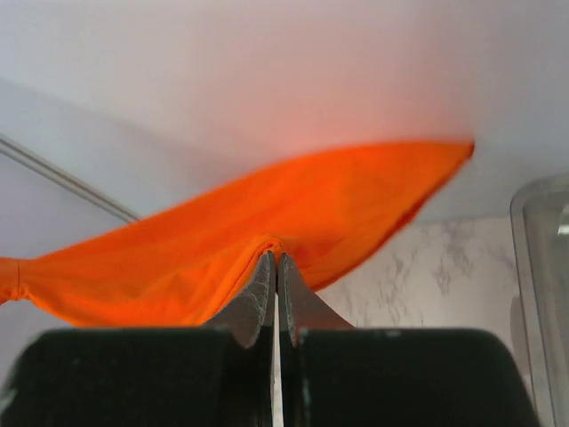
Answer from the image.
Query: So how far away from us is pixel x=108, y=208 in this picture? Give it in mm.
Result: 925
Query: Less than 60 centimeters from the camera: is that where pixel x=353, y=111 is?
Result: yes
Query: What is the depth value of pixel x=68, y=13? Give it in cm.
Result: 42.8
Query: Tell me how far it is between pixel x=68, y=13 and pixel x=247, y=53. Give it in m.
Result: 0.232
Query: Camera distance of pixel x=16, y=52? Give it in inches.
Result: 20.1
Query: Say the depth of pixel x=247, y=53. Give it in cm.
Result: 41.5
